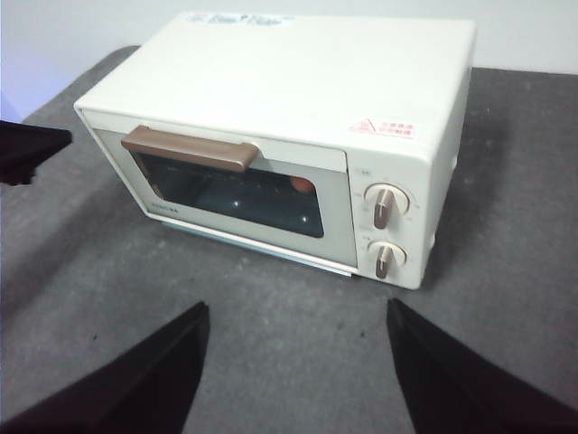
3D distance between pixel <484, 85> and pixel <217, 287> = 53.3 cm
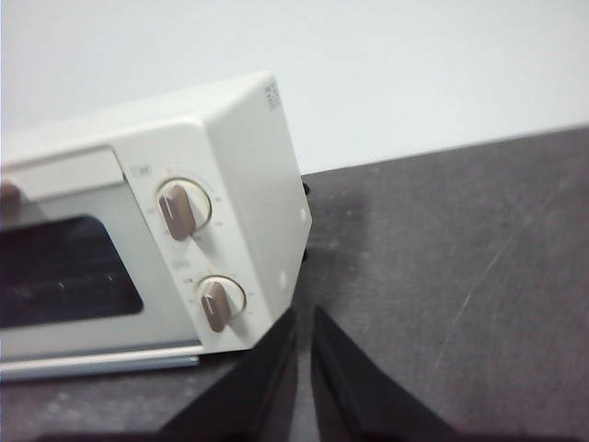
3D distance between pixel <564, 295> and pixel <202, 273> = 28.5 cm
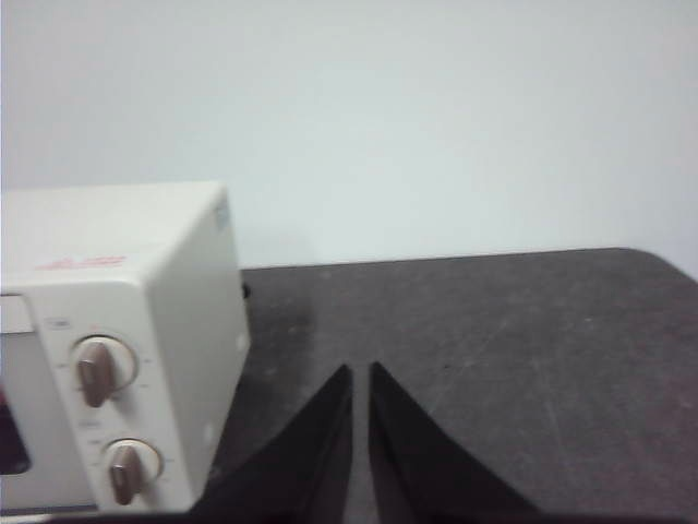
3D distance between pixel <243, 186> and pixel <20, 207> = 35.8 cm
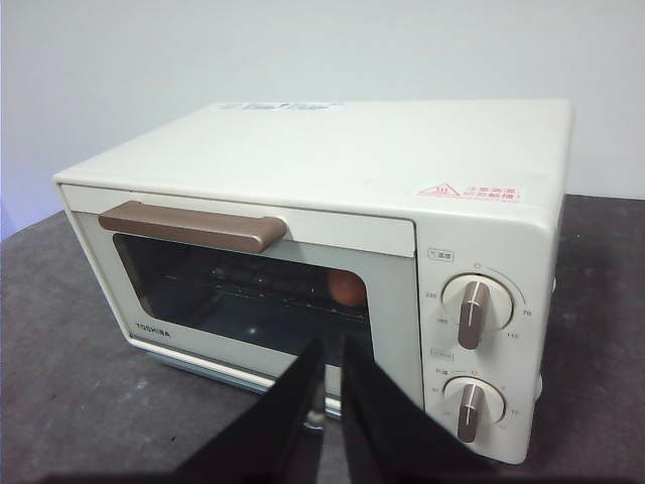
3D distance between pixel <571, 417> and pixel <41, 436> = 43.8 cm
